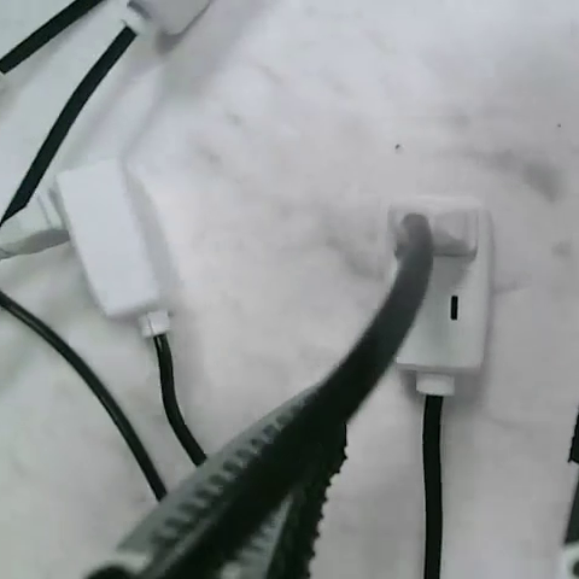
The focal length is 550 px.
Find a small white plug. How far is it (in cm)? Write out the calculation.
Location: (35, 229)
Opposite edges: (18, 214), (31, 252)
Span in pixels = sqrt((31 - 18)^2 + (252 - 214)^2) = 40 px
Real span: about 1.3 cm
Depth = focal length * real span / span in pixels = 550 * 1.3 / 40 = 17.9 cm
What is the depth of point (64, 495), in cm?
18.8
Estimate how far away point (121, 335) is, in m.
0.180
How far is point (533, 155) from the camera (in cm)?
15.5
